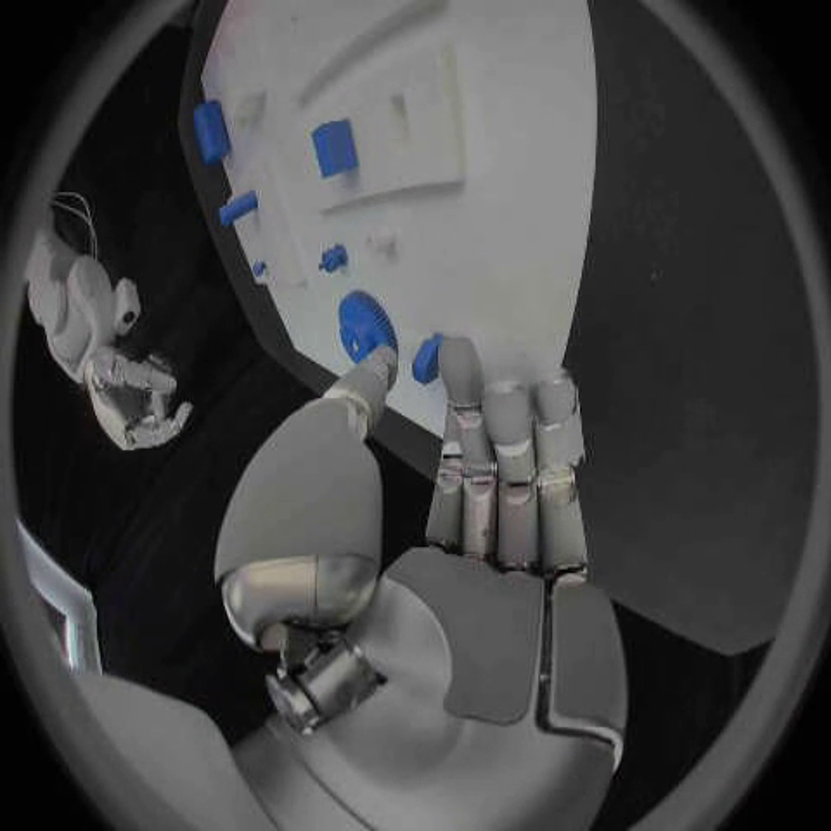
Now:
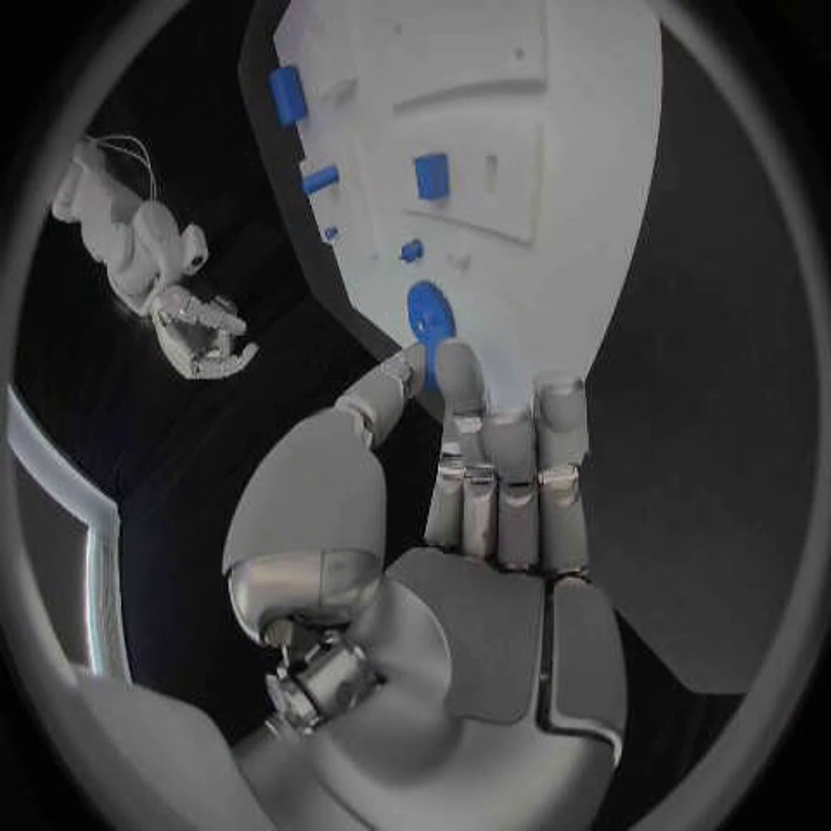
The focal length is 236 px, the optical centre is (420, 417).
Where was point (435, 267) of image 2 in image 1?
[361, 269]
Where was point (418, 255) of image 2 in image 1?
[342, 262]
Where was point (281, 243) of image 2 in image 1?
[230, 302]
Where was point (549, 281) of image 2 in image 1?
[493, 226]
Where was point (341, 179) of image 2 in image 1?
[260, 203]
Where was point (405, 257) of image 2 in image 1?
[328, 266]
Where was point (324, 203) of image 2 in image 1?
[251, 238]
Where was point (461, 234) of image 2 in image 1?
[381, 213]
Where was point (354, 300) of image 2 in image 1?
[294, 341]
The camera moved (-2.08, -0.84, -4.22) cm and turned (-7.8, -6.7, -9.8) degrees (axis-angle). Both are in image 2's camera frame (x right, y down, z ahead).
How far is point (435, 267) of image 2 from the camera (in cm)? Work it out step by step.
Same point in image 1: (361, 269)
Lens distortion: too large to triangulate
Depth by eye ≈ 18.7 cm
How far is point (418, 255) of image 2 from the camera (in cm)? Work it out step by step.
Same point in image 1: (342, 262)
Lens distortion: too large to triangulate
Depth by eye ≈ 18.5 cm
